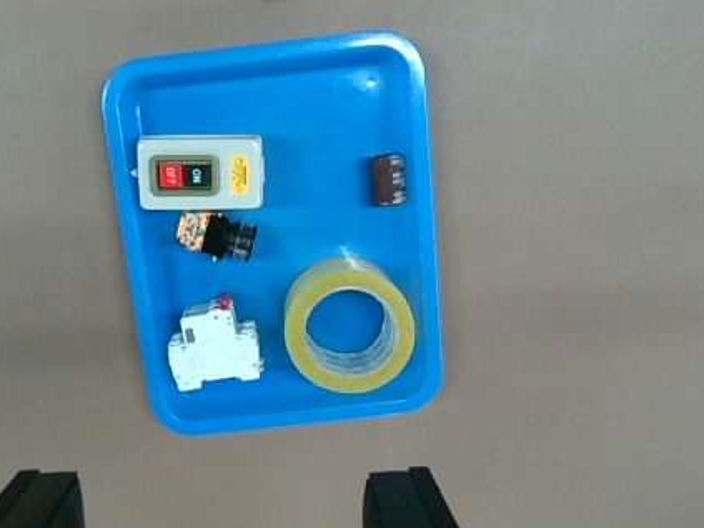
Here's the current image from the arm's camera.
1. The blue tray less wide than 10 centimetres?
no
